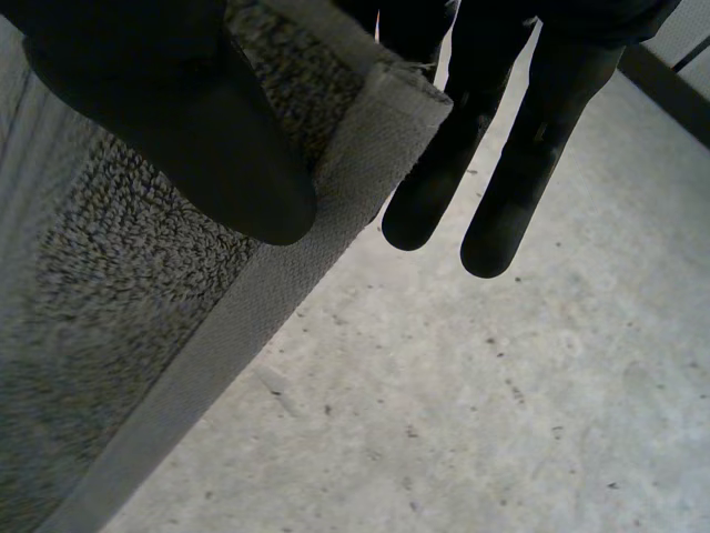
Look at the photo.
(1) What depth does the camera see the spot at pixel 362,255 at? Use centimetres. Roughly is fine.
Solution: 77 cm.
